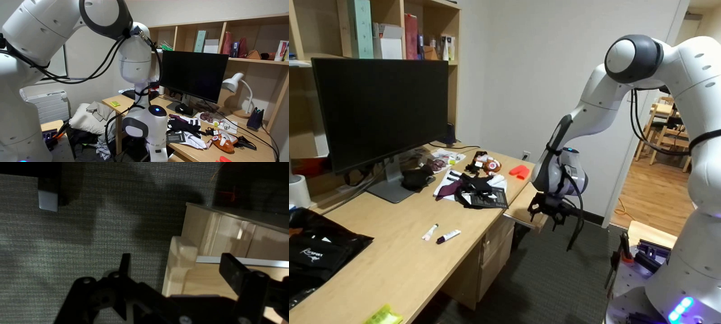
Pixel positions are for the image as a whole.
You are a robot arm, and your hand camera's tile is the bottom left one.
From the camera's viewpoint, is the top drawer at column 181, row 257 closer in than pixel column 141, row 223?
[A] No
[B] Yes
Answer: [B] Yes
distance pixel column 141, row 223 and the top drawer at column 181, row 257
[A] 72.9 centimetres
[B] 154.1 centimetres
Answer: [A] 72.9 centimetres
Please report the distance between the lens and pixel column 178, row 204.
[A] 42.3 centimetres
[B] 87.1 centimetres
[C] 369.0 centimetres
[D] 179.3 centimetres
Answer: [B] 87.1 centimetres
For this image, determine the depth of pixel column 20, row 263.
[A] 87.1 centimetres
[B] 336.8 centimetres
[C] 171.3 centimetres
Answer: [A] 87.1 centimetres
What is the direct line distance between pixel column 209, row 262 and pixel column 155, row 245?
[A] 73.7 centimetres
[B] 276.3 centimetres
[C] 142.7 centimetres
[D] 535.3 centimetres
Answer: [A] 73.7 centimetres
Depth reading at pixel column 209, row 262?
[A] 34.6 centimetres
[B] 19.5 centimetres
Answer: [B] 19.5 centimetres
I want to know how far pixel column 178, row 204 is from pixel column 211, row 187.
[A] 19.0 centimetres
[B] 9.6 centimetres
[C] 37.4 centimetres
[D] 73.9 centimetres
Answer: [A] 19.0 centimetres
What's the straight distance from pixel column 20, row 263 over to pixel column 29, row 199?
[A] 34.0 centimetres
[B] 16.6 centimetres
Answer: [A] 34.0 centimetres
